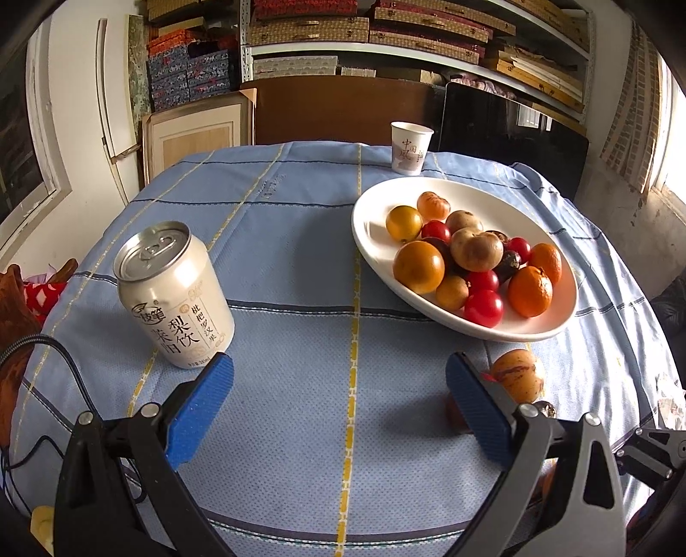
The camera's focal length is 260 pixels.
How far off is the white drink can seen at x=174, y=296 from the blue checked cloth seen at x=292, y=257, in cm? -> 14.2 cm
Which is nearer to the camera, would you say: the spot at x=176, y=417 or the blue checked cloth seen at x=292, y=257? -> the spot at x=176, y=417
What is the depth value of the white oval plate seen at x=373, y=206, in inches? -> 10.8 in
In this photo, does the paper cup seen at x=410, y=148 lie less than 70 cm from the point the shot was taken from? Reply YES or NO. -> YES
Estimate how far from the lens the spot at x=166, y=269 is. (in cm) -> 11.4 cm
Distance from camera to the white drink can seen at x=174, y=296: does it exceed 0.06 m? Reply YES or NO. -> YES
